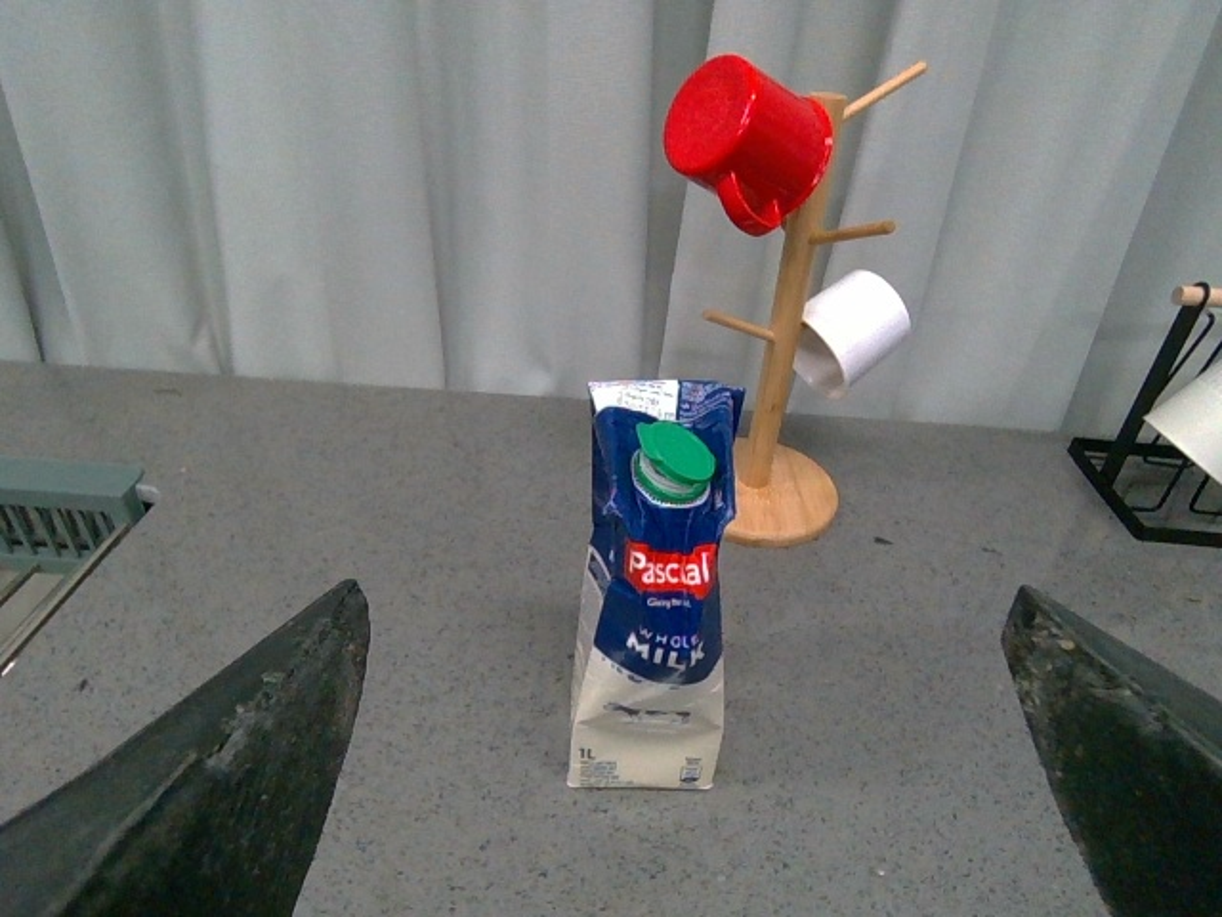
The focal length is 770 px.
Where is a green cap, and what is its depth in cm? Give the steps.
Position in the image: (673, 467)
Opposite edges: (634, 462), (715, 462)
Size in the image = 715 - 634 = 81 px
Real size ≈ 3.1 cm
Distance = focal length · real size / size in the image = 770 · 3.1 / 81 = 29.5 cm
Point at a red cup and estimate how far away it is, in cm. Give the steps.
Position in the image: (749, 138)
Opposite edges: (686, 80), (810, 193)
Size in the image = √((810 - 686)² + (193 - 80)²) = 168 px
Real size ≈ 9.2 cm
Distance = focal length · real size / size in the image = 770 · 9.2 / 168 = 42.2 cm
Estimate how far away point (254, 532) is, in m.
0.537
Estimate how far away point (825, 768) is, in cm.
40.4
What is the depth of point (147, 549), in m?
0.516
